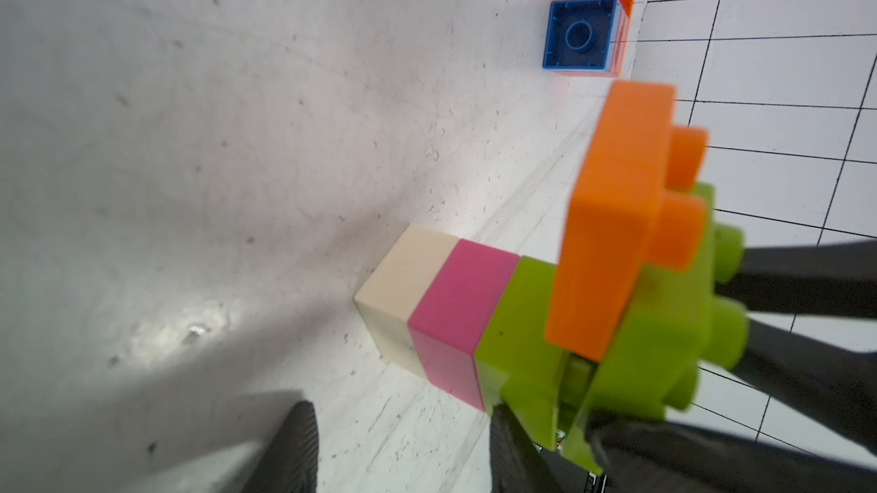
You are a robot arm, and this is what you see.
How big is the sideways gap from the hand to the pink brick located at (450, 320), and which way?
Right 1.1 centimeters.
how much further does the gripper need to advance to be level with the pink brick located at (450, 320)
0.9 centimeters.
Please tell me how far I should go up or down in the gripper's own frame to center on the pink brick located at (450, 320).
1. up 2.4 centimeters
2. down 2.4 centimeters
1. up 2.4 centimeters
